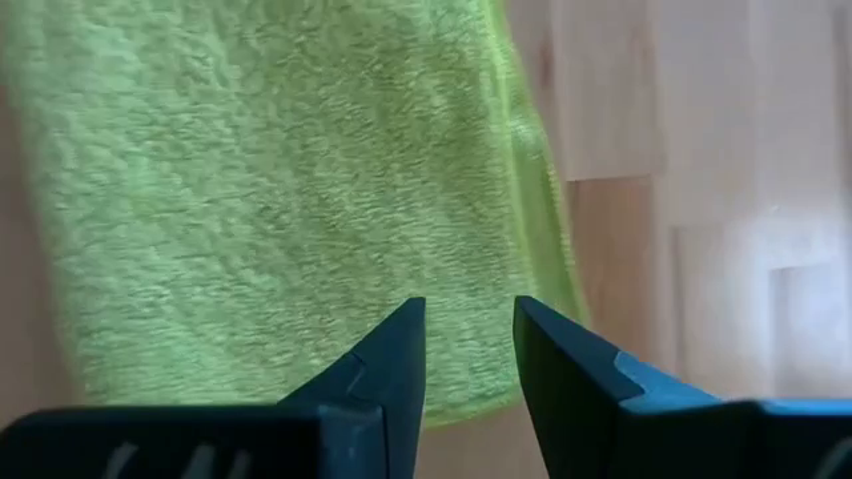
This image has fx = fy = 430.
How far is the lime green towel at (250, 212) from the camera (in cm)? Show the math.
True size ≈ 16.6 cm
Edge pixels: (43, 212), (559, 212)
Size in pixels = 559 - 43 = 516 px
Depth = focal length × true size / size in pixels = 430 × 16.6 / 516 = 13.8 cm
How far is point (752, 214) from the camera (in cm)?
17.9
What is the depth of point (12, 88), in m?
0.12
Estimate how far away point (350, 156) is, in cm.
14.5
